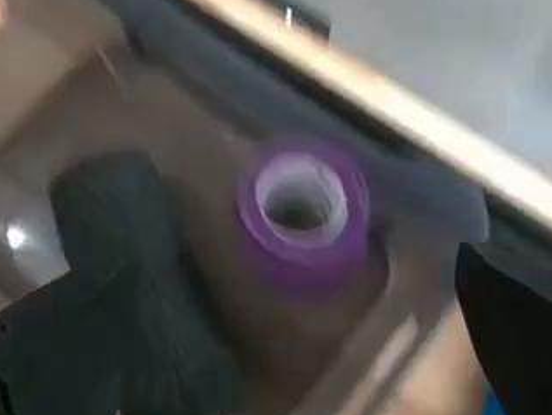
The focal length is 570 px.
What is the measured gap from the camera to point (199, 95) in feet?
0.849

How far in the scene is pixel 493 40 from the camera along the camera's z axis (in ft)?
4.080

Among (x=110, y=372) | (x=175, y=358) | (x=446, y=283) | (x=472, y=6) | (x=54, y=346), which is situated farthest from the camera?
(x=472, y=6)

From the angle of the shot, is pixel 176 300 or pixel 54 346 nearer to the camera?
pixel 54 346

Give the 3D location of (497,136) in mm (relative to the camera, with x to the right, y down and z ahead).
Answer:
(462, -149, 1187)

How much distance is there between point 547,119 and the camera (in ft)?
3.924

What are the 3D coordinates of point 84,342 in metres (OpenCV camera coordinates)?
(-0.026, 0.018, 0.078)

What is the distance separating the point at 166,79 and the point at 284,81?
0.190 feet

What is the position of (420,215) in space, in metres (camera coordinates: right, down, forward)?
(0.046, 0.002, 0.182)

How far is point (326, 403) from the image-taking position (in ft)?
0.746

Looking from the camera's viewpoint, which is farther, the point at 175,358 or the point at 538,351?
the point at 175,358

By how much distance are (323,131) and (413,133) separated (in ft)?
0.184

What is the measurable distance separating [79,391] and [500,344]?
0.066m

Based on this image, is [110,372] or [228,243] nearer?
[110,372]

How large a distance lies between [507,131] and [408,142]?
1.052 meters

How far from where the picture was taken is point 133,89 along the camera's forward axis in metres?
0.261

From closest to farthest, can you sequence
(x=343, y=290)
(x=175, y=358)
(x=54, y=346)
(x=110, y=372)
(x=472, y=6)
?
(x=54, y=346), (x=110, y=372), (x=175, y=358), (x=343, y=290), (x=472, y=6)

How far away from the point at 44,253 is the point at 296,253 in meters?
0.121

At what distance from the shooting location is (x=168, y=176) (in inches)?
9.85

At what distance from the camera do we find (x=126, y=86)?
261mm

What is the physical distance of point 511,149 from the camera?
3.867 feet

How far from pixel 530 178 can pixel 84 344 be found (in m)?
0.217

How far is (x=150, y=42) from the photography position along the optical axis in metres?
0.258
